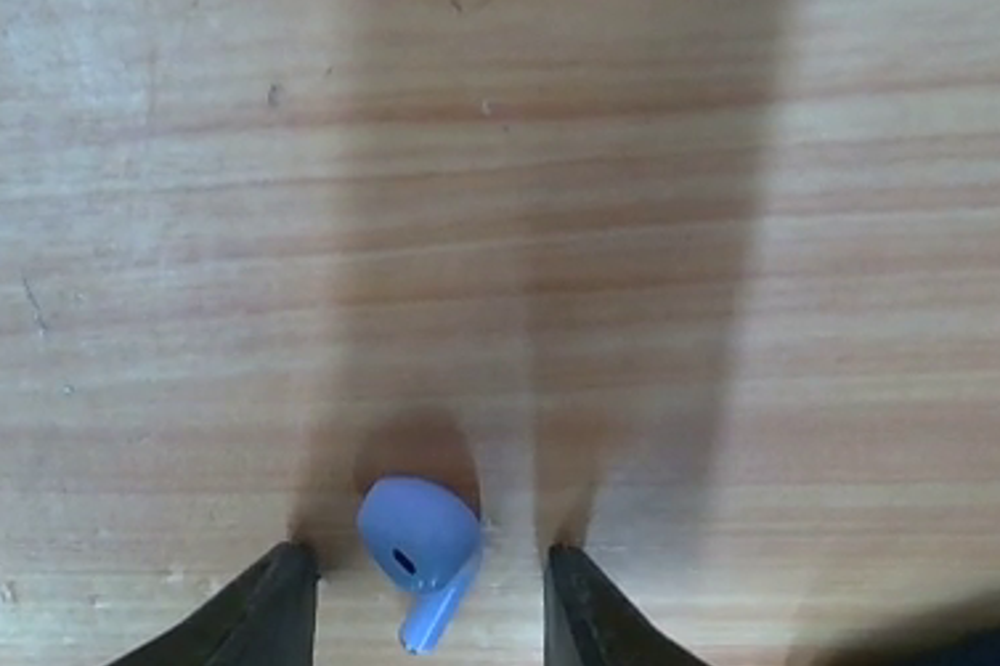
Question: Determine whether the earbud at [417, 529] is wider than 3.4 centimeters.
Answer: No.

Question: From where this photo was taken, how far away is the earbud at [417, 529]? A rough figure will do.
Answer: Approximately 5 inches.

